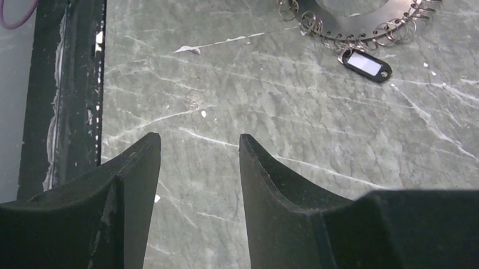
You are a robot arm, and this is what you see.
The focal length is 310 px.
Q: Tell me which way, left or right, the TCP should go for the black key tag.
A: Right.
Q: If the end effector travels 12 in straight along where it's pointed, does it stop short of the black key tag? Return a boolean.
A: False
